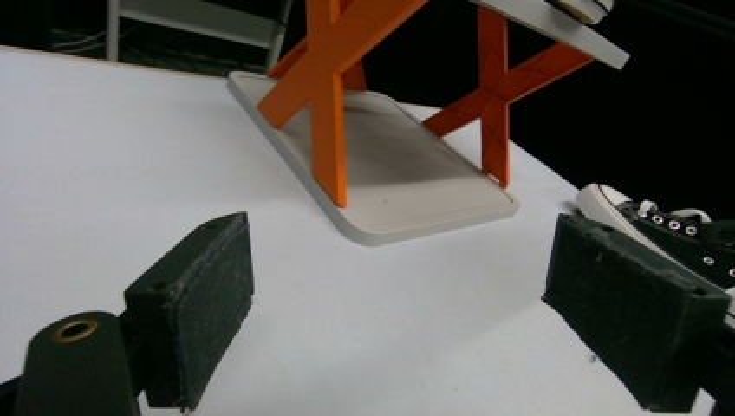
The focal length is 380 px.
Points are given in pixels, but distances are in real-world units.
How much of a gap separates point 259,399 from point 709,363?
0.15m

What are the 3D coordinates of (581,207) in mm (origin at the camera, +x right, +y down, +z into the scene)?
(266, -2, 466)

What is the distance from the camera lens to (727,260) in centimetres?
38.6

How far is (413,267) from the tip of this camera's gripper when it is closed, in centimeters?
16.0

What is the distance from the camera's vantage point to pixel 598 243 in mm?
83

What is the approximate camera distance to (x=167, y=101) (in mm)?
322

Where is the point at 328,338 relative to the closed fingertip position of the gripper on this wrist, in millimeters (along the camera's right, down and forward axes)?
(-30, 60, 80)

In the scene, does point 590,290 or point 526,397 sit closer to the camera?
point 590,290

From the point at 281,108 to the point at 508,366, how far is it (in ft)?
0.83

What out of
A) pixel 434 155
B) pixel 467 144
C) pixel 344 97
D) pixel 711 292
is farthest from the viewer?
pixel 467 144

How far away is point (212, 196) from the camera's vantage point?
0.25 m

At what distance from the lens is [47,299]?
15.7 centimetres

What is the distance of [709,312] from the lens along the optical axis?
0.06 metres

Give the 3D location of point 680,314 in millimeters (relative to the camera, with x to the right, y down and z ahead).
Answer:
(54, 18, 65)

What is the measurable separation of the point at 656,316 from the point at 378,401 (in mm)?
138

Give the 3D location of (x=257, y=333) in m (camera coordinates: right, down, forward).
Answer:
(-0.053, 0.060, 0.181)

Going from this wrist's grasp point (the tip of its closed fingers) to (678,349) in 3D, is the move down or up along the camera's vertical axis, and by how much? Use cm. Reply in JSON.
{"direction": "down", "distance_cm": 1.8}

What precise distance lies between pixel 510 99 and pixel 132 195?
0.37 meters

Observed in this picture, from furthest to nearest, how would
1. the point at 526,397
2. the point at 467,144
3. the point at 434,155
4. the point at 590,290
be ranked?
1. the point at 467,144
2. the point at 434,155
3. the point at 526,397
4. the point at 590,290

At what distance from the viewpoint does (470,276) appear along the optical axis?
0.942 ft

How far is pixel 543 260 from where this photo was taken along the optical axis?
1.154 feet

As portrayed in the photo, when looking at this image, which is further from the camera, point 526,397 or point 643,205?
point 643,205

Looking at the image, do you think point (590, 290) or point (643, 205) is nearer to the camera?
point (590, 290)

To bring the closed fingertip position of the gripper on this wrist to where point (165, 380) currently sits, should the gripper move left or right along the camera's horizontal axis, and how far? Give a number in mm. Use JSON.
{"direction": "left", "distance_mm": 46}

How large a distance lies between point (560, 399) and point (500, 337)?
47 millimetres

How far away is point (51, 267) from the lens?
0.17 metres

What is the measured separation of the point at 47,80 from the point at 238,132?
0.14 metres
